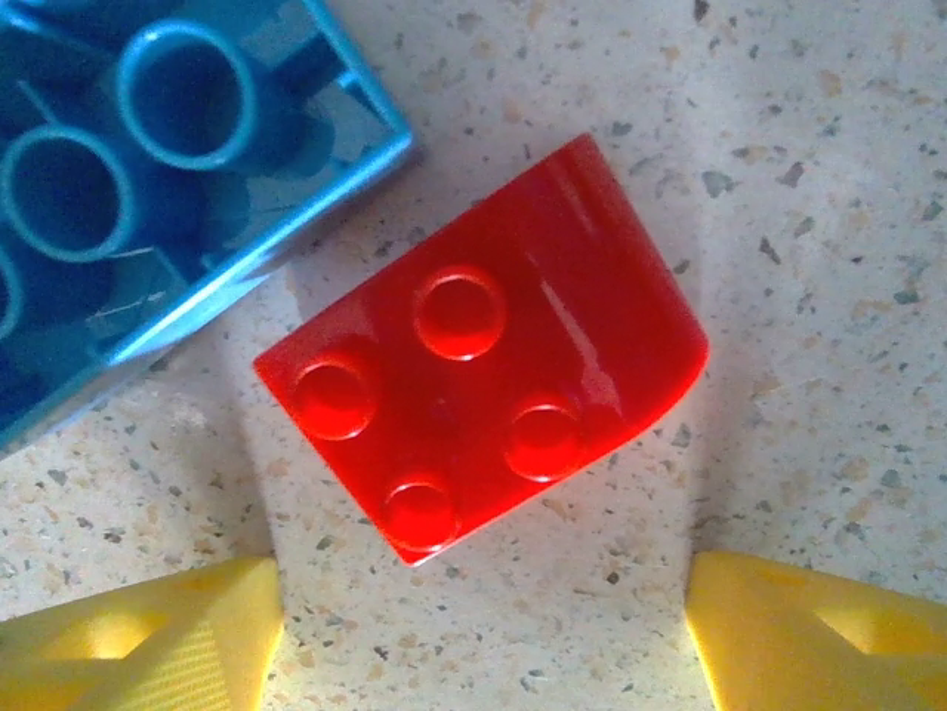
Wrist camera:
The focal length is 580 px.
Prompt: Going from the bottom of the image toward the top, which do you get to later: the red four-stud brick located at (481,393) or the upturned blue brick located at (148,163)?
Response: The upturned blue brick.

Prompt: Suppose the red four-stud brick located at (481,393) is to be moved into the upturned blue brick located at (148,163)'s column of the photo. Is the needed shift toward the right?
Response: No.

Prompt: Which direction, left or right, would you tug the upturned blue brick located at (148,163) to get it farther from the middle of the image?
Response: Left.

Prompt: Cropping slivers off the image's lower edge, which object is lost sooner, the red four-stud brick located at (481,393) or the upturned blue brick located at (148,163)?
Response: The red four-stud brick.

